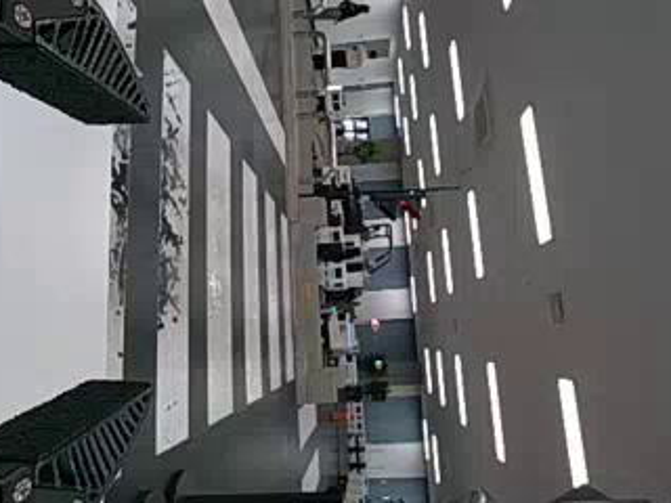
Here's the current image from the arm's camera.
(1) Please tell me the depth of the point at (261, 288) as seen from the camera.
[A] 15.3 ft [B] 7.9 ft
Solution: A
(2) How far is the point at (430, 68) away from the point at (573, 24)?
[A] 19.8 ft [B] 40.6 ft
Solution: A
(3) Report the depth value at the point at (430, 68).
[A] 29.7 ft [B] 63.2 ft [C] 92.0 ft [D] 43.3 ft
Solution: A
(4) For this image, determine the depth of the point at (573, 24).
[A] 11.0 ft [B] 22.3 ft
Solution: A
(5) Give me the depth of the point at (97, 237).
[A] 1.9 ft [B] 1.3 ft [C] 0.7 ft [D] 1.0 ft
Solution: A
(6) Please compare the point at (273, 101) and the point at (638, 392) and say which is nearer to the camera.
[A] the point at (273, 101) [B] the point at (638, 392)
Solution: B
